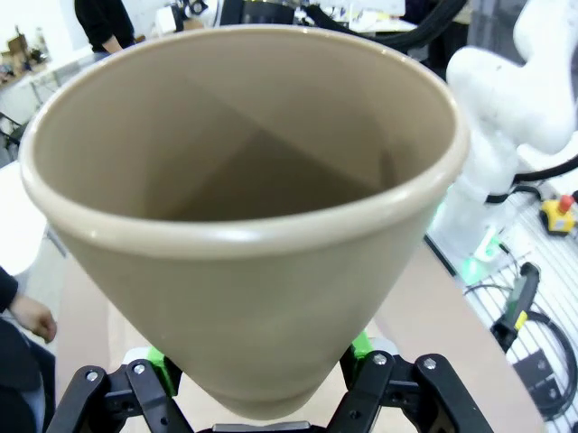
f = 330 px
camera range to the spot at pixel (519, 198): 73 cm
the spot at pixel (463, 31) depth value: 193 cm
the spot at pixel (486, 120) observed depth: 44 cm
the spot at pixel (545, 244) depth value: 62 cm
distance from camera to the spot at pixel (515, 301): 49 cm
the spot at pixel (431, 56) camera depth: 212 cm
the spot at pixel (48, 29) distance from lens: 226 cm
